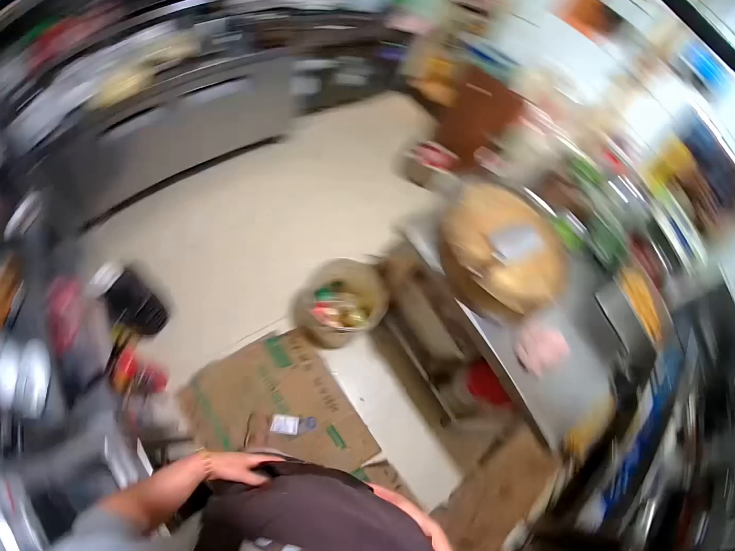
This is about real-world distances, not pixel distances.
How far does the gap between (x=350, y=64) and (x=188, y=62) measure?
3.421 ft

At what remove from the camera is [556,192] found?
1.040 meters

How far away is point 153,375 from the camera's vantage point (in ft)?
3.605

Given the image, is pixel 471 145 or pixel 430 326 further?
pixel 471 145

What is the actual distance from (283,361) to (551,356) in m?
1.083

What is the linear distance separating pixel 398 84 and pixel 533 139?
112.3 centimetres

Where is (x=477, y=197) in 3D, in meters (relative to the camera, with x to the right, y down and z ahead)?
(0.305, -0.218, 0.840)

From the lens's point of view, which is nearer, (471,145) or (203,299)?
(203,299)

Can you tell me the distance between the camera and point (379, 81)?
1.913m

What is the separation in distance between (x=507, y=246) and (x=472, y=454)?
3.436 ft

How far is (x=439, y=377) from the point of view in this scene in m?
1.218

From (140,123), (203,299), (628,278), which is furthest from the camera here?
(203,299)

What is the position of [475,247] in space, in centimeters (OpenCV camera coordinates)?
(26.3, -7.0, 75.3)

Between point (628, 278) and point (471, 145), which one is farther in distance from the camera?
point (471, 145)

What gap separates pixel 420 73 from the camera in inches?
72.82

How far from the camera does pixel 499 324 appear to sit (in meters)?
0.767

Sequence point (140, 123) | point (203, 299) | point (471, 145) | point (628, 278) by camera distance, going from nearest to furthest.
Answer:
point (628, 278)
point (140, 123)
point (203, 299)
point (471, 145)

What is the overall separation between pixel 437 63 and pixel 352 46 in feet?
1.831

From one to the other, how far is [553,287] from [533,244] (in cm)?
13.1

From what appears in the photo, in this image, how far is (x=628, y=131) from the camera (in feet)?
3.821

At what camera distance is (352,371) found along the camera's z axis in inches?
53.96

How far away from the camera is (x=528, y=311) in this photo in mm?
744

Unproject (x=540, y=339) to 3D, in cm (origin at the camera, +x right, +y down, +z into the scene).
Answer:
(45.1, 16.1, 73.9)
